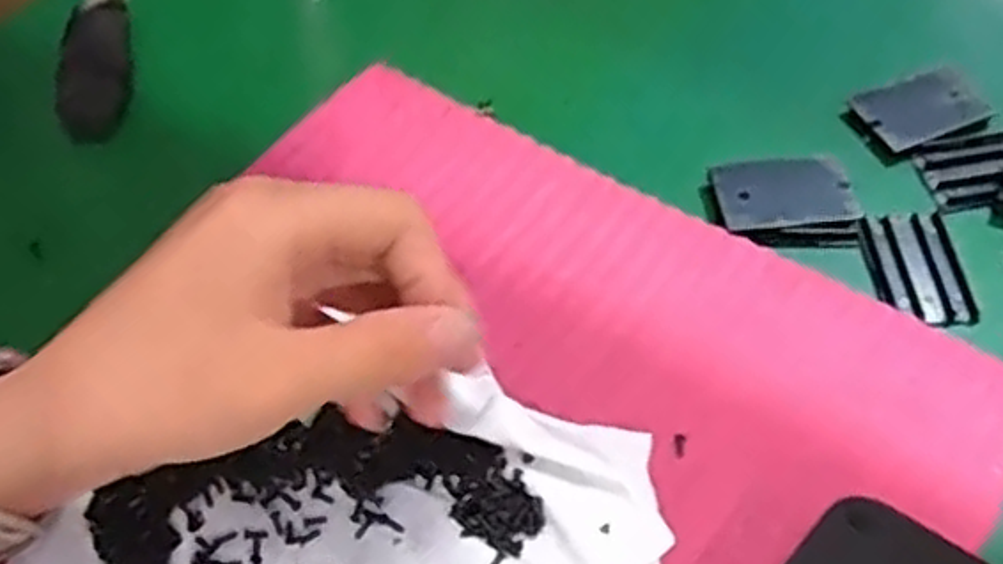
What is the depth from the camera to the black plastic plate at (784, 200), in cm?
45.3
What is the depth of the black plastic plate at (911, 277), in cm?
43.4
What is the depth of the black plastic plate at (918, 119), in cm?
47.6
